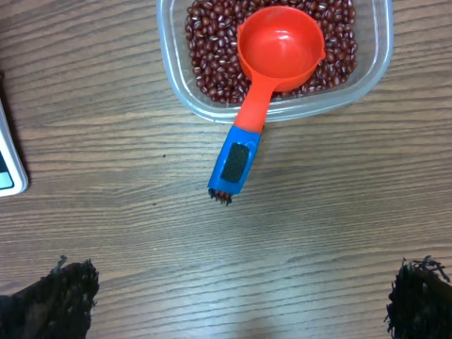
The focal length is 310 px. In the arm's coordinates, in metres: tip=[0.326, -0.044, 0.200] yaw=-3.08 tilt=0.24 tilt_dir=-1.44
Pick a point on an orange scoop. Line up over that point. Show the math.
Orange scoop: pixel (281, 38)
Going straight down, the gripper lands at: (253, 164)
Error right in the picture ≈ 0.022 m
Error up in the picture ≈ 0.110 m
Picture right, in the arm's axes = (cos(yaw), sin(yaw)) = (cos(-3.08), sin(-3.08)) = (-0.998, -0.062)
Picture up, in the arm's axes = (-sin(yaw), cos(yaw)) = (0.062, -0.998)
Move = error right * picture right + error up * picture up = 0.022 * (-0.998, -0.062) + 0.110 * (0.062, -0.998) = (-0.015, -0.111) m
New position = tip + move = (0.326, -0.044) + (-0.015, -0.111) = (0.311, -0.155) m
Distance to move = sqrt((-0.015)^2 + (-0.111)^2) = 0.112 m
Already lined up (within 0.02 m)? 0.112 >= 0.02, so no
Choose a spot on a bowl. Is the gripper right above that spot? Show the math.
Bowl: pixel (316, 103)
Going straight down, the gripper lands at: (253, 164)
Error right in the picture ≈ 0.046 m
Error up in the picture ≈ 0.057 m
Picture right, in the arm's axes = (cos(yaw), sin(yaw)) = (cos(-3.08), sin(-3.08)) = (-0.998, -0.062)
Picture up, in the arm's axes = (-sin(yaw), cos(yaw)) = (0.062, -0.998)
Move = error right * picture right + error up * picture up = 0.046 * (-0.998, -0.062) + 0.057 * (0.062, -0.998) = (-0.042, -0.060) m
New position = tip + move = (0.326, -0.044) + (-0.042, -0.060) = (0.284, -0.104) m
Distance to move = sqrt((-0.042)^2 + (-0.060)^2) = 0.073 m
Lined up (within 0.02 m)? 0.073 >= 0.02, so no
